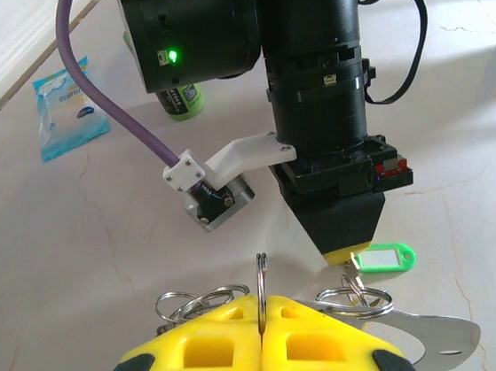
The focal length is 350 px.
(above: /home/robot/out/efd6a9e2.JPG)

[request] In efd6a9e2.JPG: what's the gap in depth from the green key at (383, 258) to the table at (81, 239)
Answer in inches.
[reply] 3.5 in
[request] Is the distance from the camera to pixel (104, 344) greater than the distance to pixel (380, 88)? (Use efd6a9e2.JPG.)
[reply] no
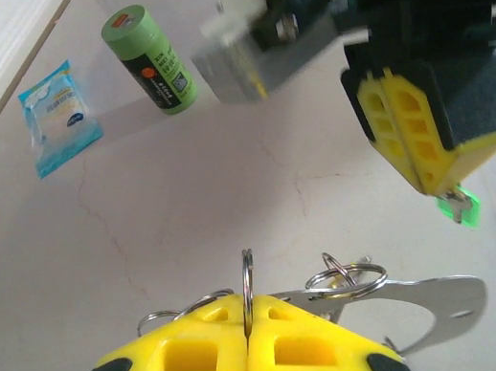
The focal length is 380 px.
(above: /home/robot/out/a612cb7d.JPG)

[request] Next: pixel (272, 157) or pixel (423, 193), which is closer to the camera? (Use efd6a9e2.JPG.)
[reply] pixel (272, 157)
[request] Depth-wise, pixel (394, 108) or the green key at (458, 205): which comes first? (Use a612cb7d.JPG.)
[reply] pixel (394, 108)
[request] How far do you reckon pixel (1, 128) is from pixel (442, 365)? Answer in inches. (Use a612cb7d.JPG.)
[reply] 23.6 in
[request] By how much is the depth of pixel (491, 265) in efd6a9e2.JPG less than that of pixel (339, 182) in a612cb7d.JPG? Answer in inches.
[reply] 2.4 in
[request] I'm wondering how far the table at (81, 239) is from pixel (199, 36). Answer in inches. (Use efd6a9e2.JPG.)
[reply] 10.7 in
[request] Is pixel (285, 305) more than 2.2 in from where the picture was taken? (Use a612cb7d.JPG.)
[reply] yes
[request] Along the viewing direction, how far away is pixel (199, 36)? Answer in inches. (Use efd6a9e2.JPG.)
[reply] 6.3 in
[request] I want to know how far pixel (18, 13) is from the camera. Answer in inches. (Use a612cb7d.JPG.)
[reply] 24.8 in
